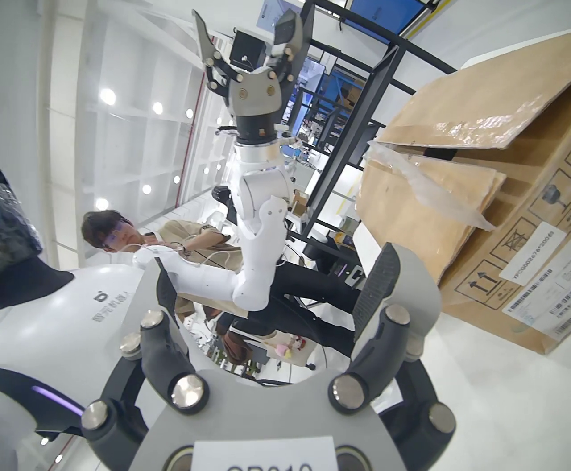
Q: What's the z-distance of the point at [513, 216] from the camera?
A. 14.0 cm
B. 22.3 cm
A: A
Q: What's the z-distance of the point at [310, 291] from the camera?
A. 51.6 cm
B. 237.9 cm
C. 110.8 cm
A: C
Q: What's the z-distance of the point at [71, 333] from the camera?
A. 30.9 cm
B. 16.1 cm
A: A
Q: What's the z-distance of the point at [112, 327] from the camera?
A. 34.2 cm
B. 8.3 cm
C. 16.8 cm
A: A
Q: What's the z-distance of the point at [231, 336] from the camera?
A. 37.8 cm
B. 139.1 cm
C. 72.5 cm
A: B
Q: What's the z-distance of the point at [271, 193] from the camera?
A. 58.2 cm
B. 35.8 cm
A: B
